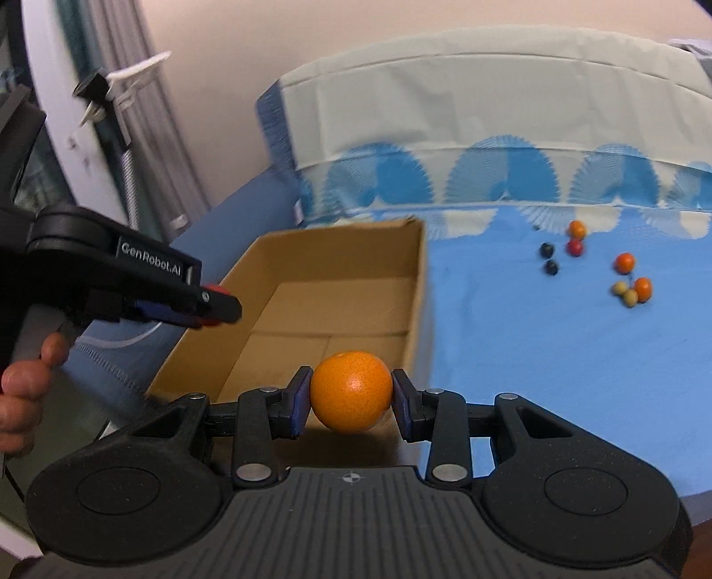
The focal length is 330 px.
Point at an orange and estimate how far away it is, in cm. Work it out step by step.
Location: (352, 385)
Opposite edges: (351, 351), (351, 433)
Span in pixels = 433 - 351 = 82 px
Physical span ≈ 3.2 cm
Distance from the camera = focal length · physical span / span in pixels = 330 · 3.2 / 82 = 12.9 cm
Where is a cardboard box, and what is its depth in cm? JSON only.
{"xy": [317, 294], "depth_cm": 55.7}
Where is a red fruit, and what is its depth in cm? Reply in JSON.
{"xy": [574, 246], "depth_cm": 49.6}
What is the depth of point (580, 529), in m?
0.034
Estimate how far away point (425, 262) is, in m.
0.395
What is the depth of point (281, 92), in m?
0.695
